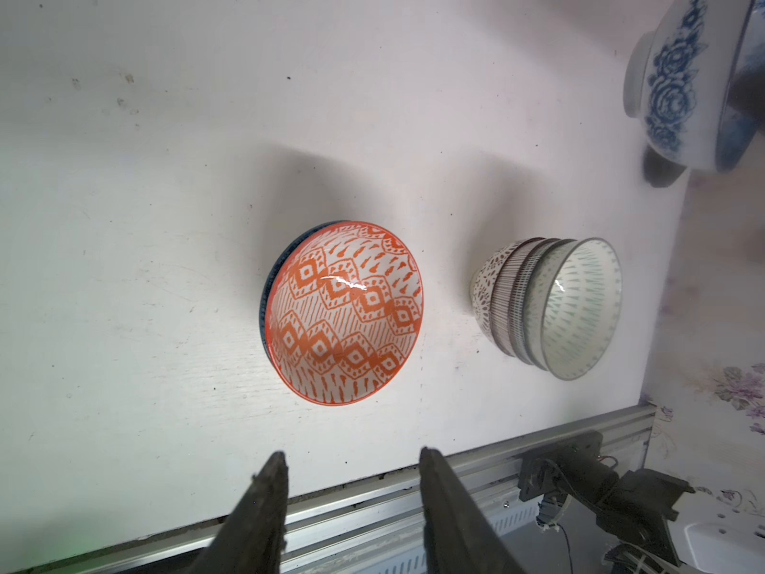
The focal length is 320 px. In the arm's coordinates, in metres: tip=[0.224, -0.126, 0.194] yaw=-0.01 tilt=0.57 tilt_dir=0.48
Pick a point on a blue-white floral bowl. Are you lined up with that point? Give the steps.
Blue-white floral bowl: at (713, 40)
Going straight down, the gripper lands at: (265, 339)
Offset right in the image ≈ 0.196 m
Offset up in the image ≈ 0.143 m
Image right, in the arm's axes = (cos(yaw), sin(yaw)) = (cos(-0.01), sin(-0.01)) = (1.000, -0.010)
Image up, in the arm's axes = (-sin(yaw), cos(yaw)) = (0.010, 1.000)
Move = offset right × image right + offset up × image up = 0.196 × (1.000, -0.010) + 0.143 × (0.010, 1.000) = (0.197, 0.141) m
Target = tip + move = (0.224, -0.126) + (0.197, 0.141) = (0.421, 0.015) m
Distance to move = √(0.197² + 0.141²) = 0.242 m
Lined up (within 0.02 m)? 0.242 ≥ 0.02, so no
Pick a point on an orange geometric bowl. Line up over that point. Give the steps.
Orange geometric bowl: at (343, 303)
Going straight down, the gripper lands at: (265, 339)
Offset right in the image ≈ 0.075 m
Offset up in the image ≈ -0.002 m
Image right, in the arm's axes = (cos(yaw), sin(yaw)) = (cos(-0.01), sin(-0.01)) = (1.000, -0.010)
Image up, in the arm's axes = (-sin(yaw), cos(yaw)) = (0.010, 1.000)
Move = offset right × image right + offset up × image up = 0.075 × (1.000, -0.010) + (-0.002) × (0.010, 1.000) = (0.075, -0.003) m
Target = tip + move = (0.224, -0.126) + (0.075, -0.003) = (0.299, -0.129) m
Distance to move = √(0.075² + (-0.003)²) = 0.075 m
Lined up already (within 0.02 m)? 0.075 ≥ 0.02, so no
